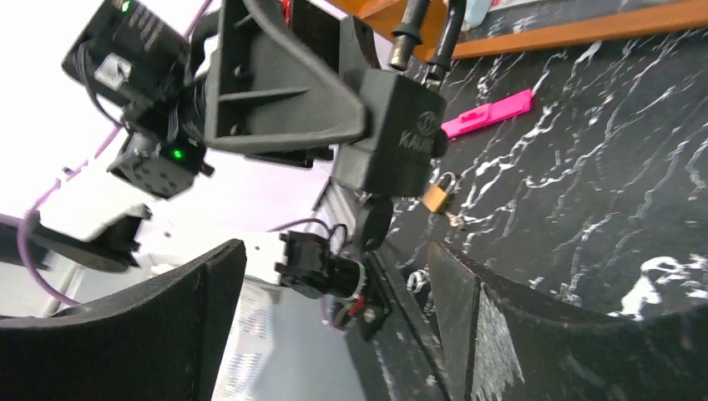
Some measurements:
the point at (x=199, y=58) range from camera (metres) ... 0.248
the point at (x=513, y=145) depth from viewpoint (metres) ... 0.416
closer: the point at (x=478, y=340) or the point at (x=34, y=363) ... point at (x=34, y=363)
